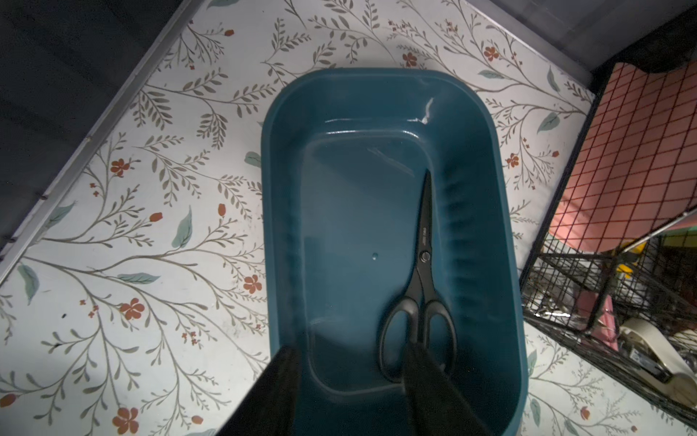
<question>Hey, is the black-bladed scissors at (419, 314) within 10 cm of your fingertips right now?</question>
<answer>Nope.</answer>
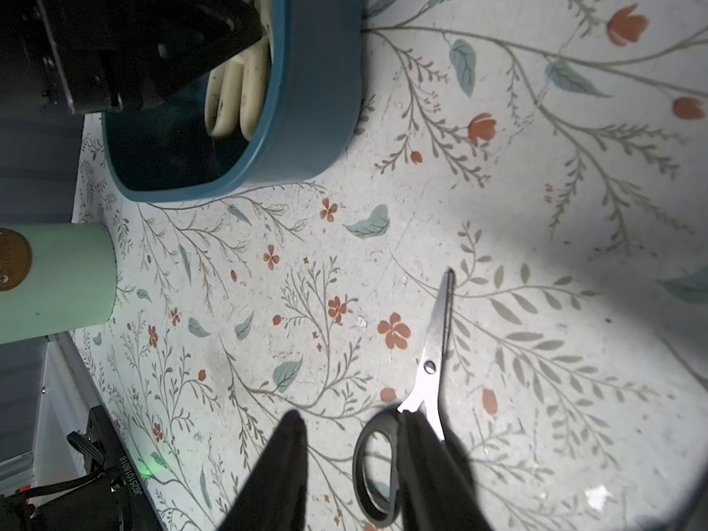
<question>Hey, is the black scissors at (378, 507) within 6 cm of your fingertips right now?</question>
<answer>Nope.</answer>
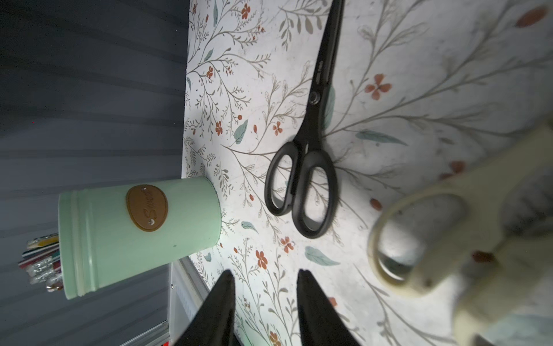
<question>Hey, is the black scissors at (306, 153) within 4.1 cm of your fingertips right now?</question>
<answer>Nope.</answer>
